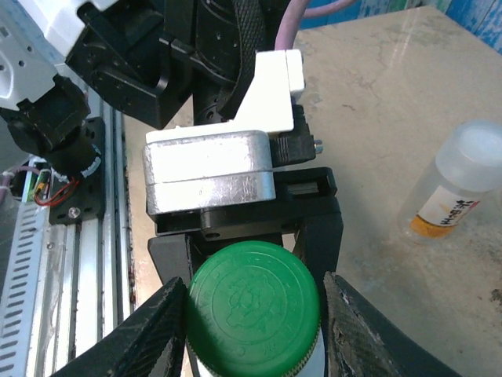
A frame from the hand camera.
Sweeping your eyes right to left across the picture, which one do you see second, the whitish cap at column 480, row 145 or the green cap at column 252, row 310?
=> the green cap
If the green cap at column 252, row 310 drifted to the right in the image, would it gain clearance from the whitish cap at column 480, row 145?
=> no
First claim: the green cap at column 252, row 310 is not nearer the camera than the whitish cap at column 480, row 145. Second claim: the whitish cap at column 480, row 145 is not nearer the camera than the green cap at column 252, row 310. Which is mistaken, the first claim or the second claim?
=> the first claim
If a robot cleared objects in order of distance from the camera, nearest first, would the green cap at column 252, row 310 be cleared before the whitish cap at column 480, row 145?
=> yes
